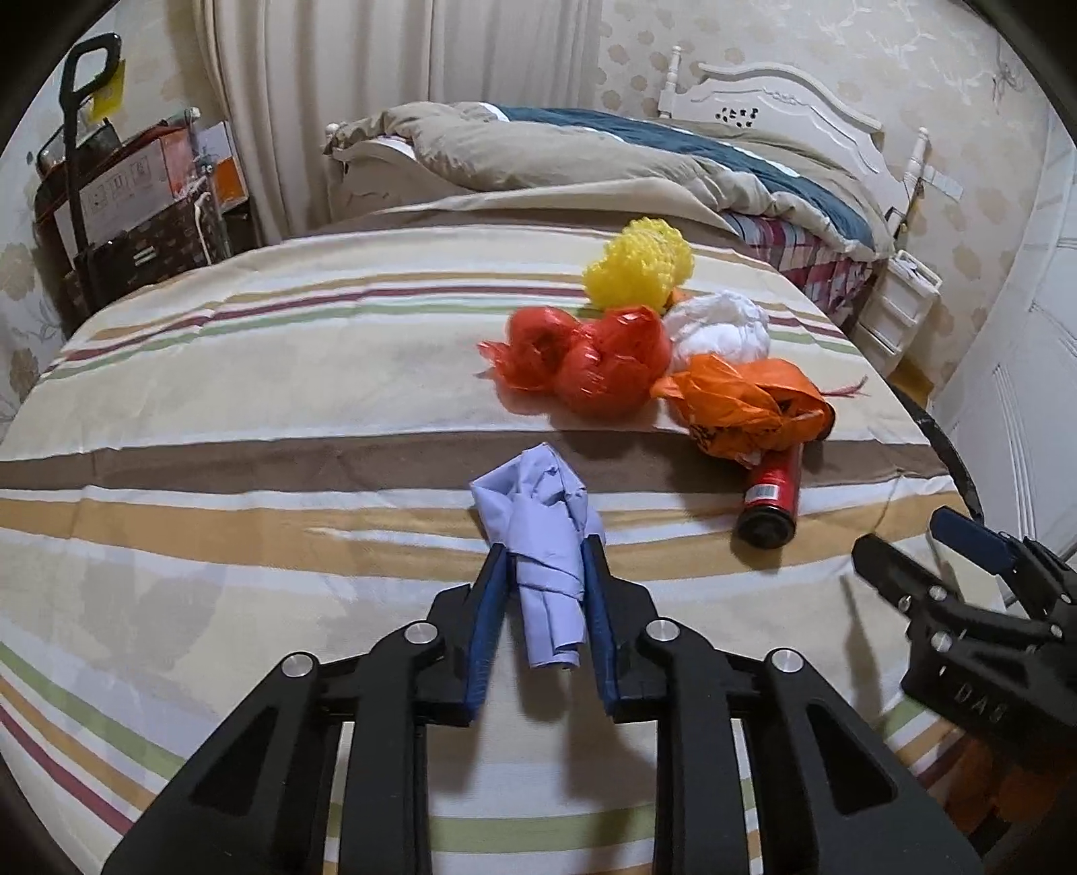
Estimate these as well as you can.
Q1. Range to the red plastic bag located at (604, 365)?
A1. 153 mm

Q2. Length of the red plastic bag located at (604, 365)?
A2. 77 mm

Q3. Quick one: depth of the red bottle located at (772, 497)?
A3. 131 mm

